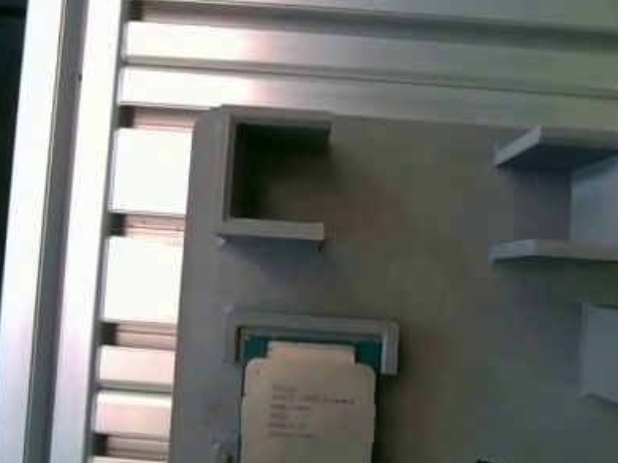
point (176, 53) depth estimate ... 0.232 metres
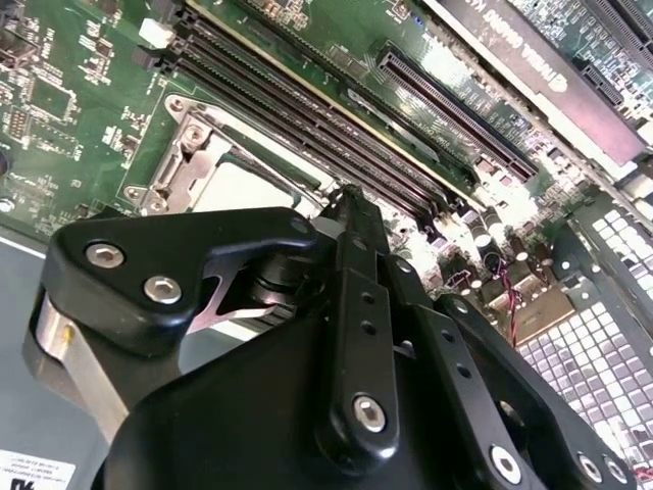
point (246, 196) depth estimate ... 0.195 metres
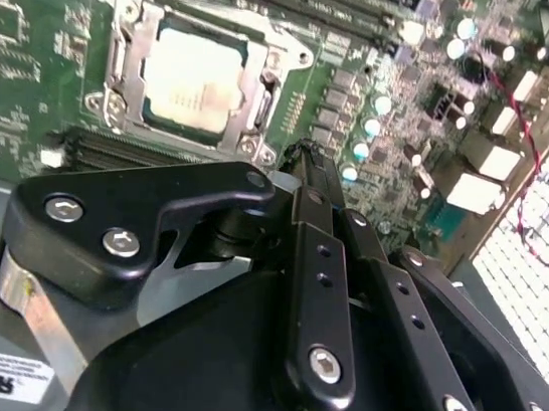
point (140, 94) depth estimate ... 0.198 metres
